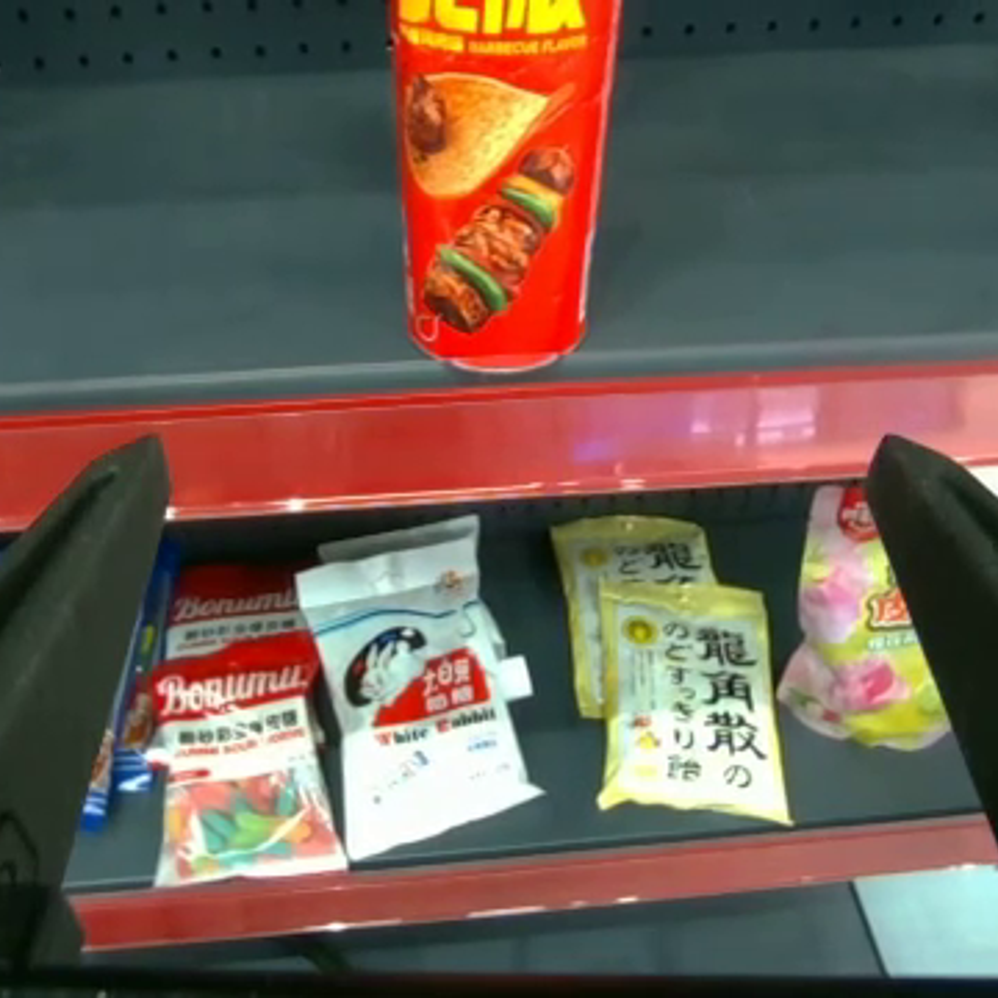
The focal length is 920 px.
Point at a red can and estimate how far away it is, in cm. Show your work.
Location: (503, 181)
Opposite edges: (403, 187), (600, 187)
Span in the image = 600 - 403 = 197 px
Actual span ≈ 6.0 cm
Distance = focal length · actual span / span in the image = 920 · 6.0 / 197 = 28.0 cm
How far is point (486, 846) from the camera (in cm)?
62.6
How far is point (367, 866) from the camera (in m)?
0.626
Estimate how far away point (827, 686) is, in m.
0.663
